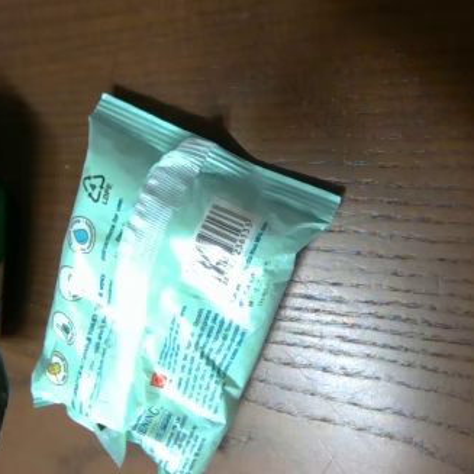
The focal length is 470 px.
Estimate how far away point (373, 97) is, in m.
0.132
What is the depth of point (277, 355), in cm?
16.4
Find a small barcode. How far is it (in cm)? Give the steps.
Pixel: (225, 232)
Opposite edges: (207, 268), (234, 210)
Size in pixels = sqrt((234 - 207)^2 + (268 - 210)^2) = 64 px
True size: about 1.9 cm
Depth = focal length * true size / size in pixels = 470 * 1.9 / 64 = 14.0 cm
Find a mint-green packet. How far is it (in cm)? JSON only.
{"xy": [192, 226], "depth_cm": 14.3}
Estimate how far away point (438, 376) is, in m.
0.144
